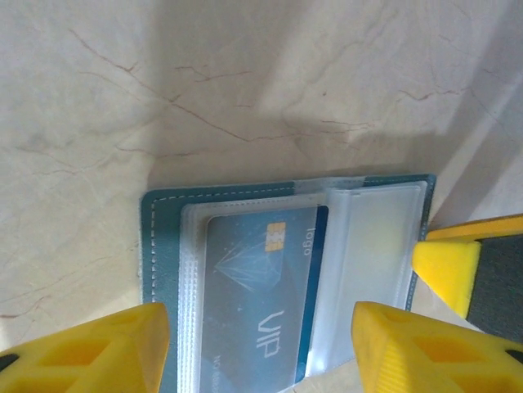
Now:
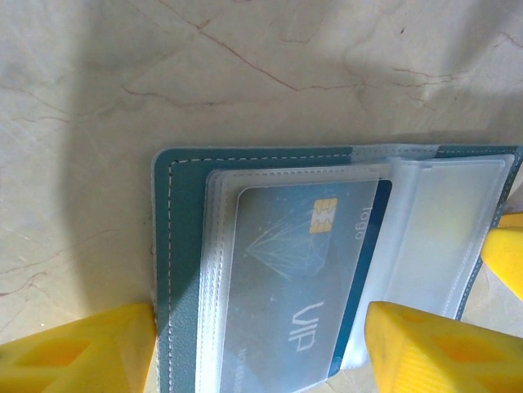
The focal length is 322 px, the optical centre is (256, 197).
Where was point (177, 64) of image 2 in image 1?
[156, 127]
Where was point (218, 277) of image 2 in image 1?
[194, 291]
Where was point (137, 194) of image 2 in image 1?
[126, 227]
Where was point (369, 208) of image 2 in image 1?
[313, 229]
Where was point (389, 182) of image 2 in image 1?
[326, 207]
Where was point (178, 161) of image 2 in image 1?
[159, 199]
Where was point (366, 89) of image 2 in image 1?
[302, 137]
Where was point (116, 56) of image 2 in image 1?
[111, 124]
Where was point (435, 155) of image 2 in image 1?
[362, 185]
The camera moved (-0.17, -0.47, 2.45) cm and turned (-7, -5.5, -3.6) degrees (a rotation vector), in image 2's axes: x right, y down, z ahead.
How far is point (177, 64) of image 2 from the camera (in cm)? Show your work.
Same point in image 1: (156, 127)
Lens distortion: small
Without the rotation = (156, 127) rotated by (7, 5.5, 3.6) degrees = (192, 81)
Disparity in y = 81 − 64 = 17 px
Pixels from centre = 81 − 197 = -116 px
Depth = (focal length × move down − pixels from centre × move ahead) / disparity = (322 × (-0.47) − (-116) × 2.45) / 17 = (-151.34 − (-284.2)) / 17 = 132.86 / 17 = 7.8 cm
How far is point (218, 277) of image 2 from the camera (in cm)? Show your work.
Same point in image 1: (194, 291)
Lens distortion: small
Without the rotation = (194, 291) rotated by (7, 5.5, 3.6) degrees = (222, 246)
Disparity in y = 246 − 277 = -31 px
Pixels from centre = 246 − 197 = 49 px
Depth = (focal length × move down − pixels from centre × move ahead) / disparity = (322 × (-0.47) − 49 × 2.45) / (-31) = (-151.34 − 120.05) / (-31) = -271.39 / (-31) = 8.8 cm
